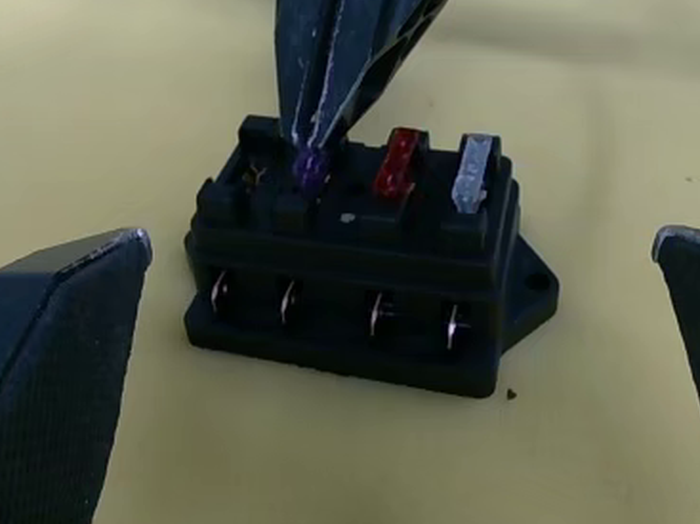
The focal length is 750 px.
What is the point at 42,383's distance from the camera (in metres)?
0.069

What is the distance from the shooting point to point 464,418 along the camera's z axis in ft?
0.480

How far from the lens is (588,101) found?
0.697 feet

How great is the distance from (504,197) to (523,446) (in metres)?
0.047

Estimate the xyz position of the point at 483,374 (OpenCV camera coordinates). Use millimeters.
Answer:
(25, 21, 143)

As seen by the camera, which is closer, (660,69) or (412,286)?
(412,286)

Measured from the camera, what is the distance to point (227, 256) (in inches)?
5.74

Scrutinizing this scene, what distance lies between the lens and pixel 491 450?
0.141 metres

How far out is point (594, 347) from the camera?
15.6 cm

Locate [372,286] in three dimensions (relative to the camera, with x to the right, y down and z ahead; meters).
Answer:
(0.004, 0.004, 0.141)

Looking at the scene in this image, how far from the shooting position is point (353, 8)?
0.438ft

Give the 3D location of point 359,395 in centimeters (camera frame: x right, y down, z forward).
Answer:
(0.2, 2.6, 15.0)

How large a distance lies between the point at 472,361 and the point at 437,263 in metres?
0.021

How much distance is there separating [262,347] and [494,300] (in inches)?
1.86

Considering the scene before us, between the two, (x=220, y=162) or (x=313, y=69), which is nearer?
(x=313, y=69)

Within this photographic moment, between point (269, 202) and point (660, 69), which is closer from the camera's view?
point (269, 202)

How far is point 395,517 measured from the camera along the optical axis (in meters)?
0.132

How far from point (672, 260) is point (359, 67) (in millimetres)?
65

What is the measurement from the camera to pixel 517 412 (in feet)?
0.481

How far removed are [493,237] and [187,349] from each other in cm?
6.8
